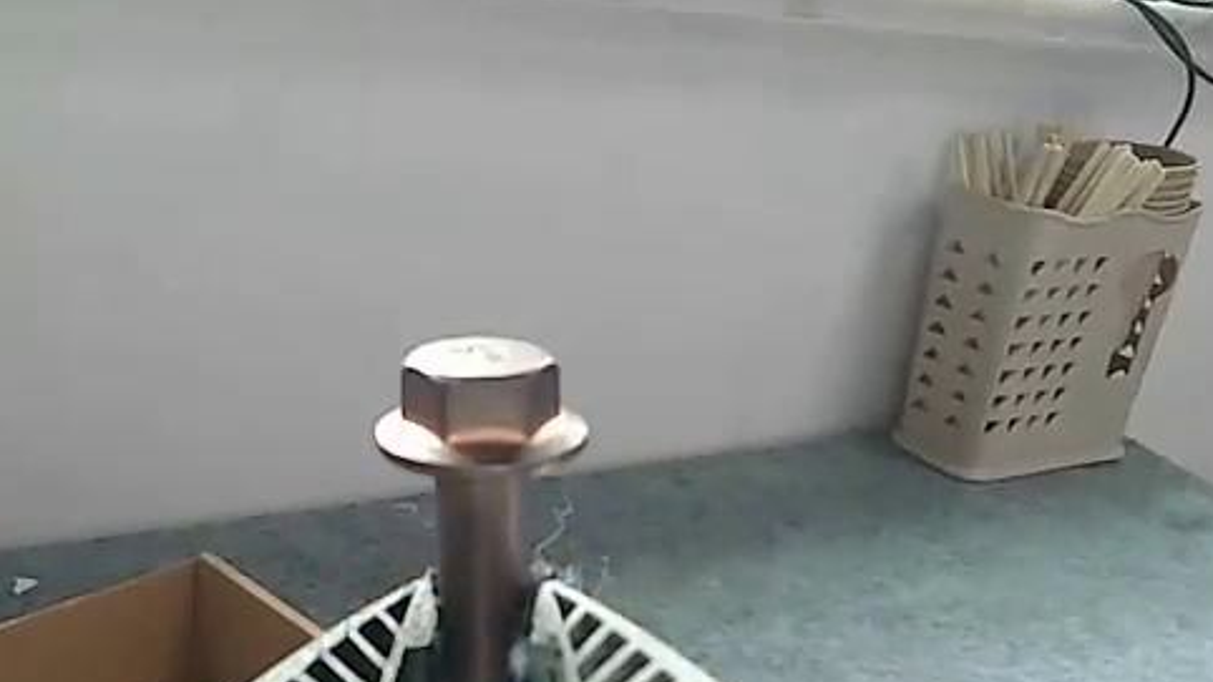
Figure out whether the beige slotted holder at pixel 1043,303 or the shiny copper bolt at pixel 479,421 is nearer the camera. The shiny copper bolt, it seems.
Does the beige slotted holder at pixel 1043,303 measure wider than 6 cm across? Yes.
how far away is the beige slotted holder at pixel 1043,303 from the shiny copper bolt at pixel 479,421 Best guess: 59.0 cm.
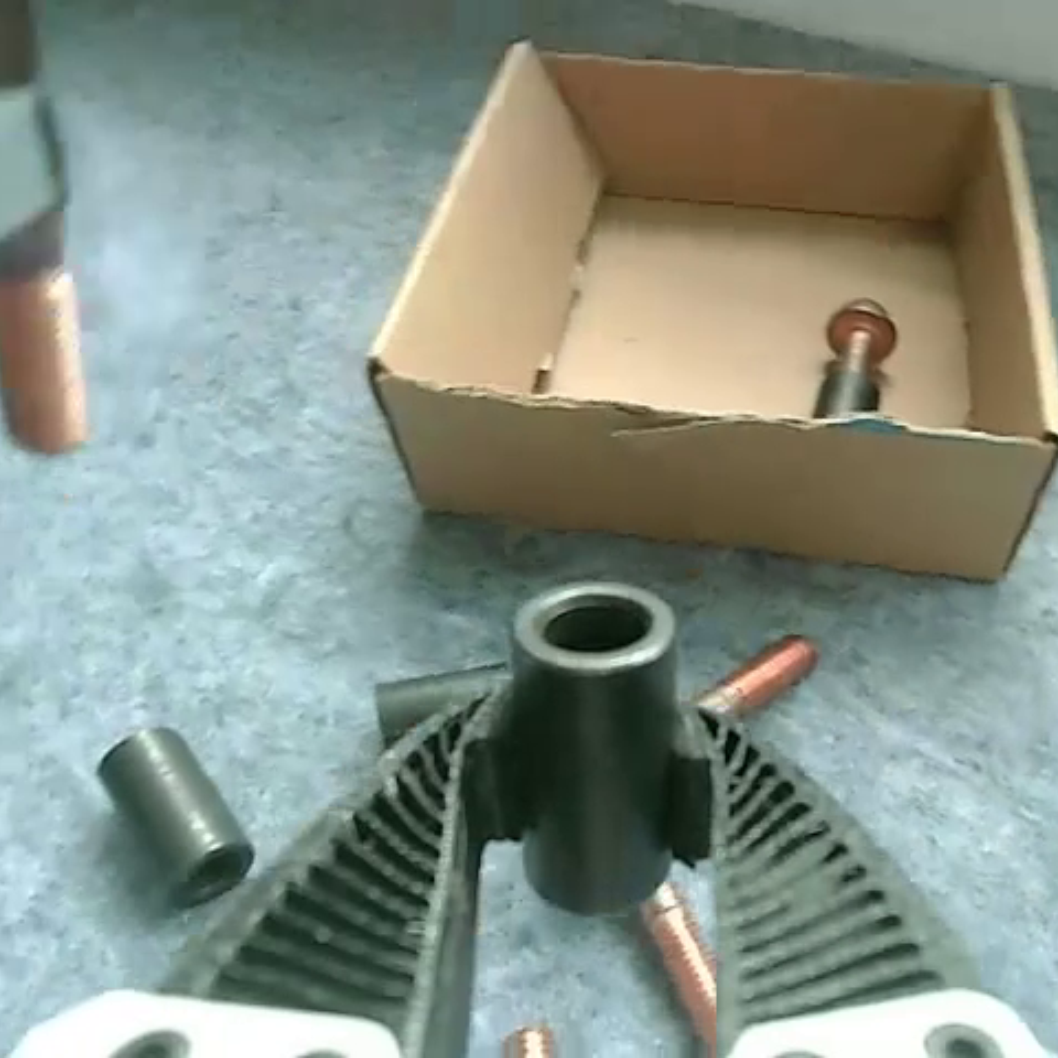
Figure out whether the cardboard box at pixel 655,230 or the bolt at pixel 860,331 is nearer the camera. The bolt, it seems.
Does the cardboard box at pixel 655,230 measure wider than 30 cm across? No.
how far away is the bolt at pixel 860,331 from the cardboard box at pixel 655,230 Best guess: 9.3 cm.
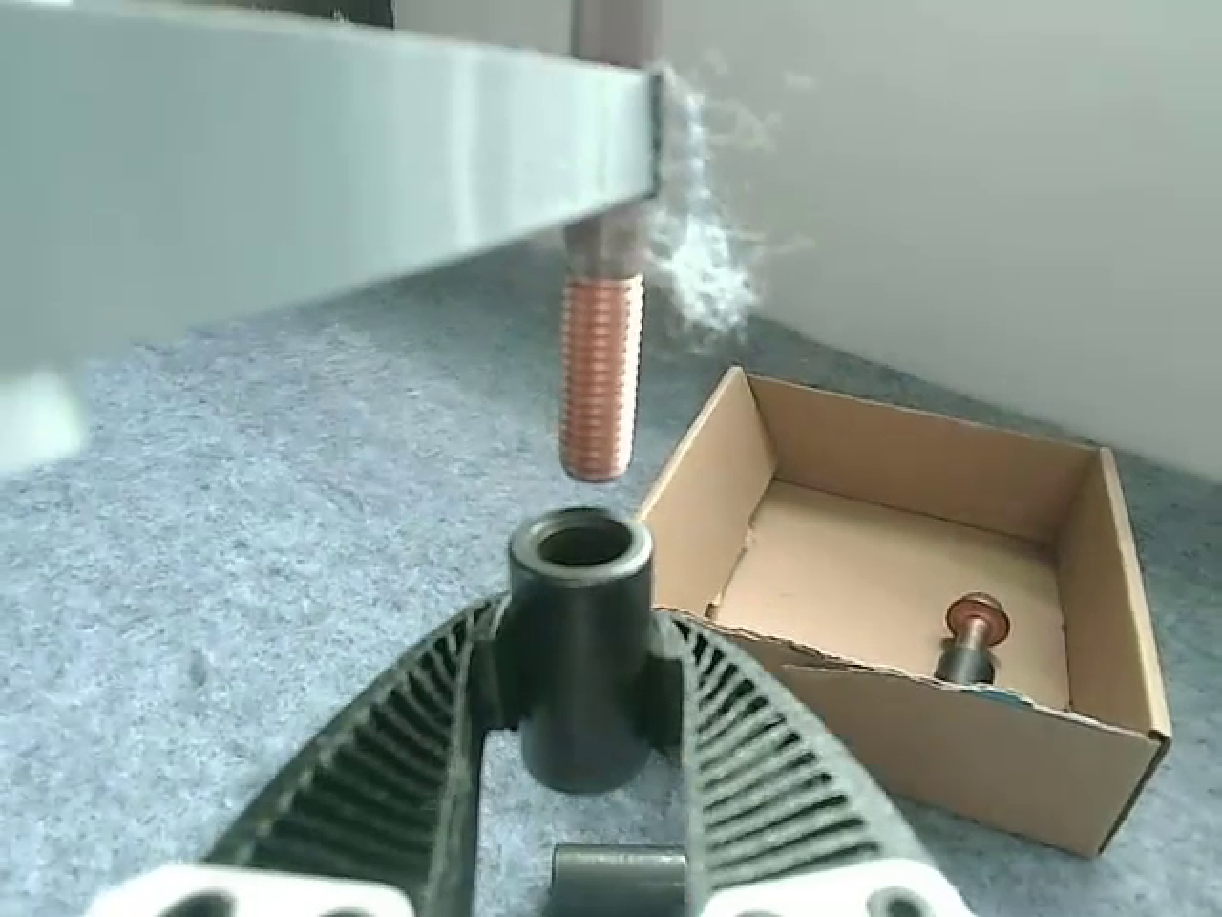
Figure out whether the cardboard box at pixel 821,520 or the copper bolt at pixel 600,333 is nearer the camera. The copper bolt, it seems.
how far away is the copper bolt at pixel 600,333 from the cardboard box at pixel 821,520 Best guess: 27.9 cm.
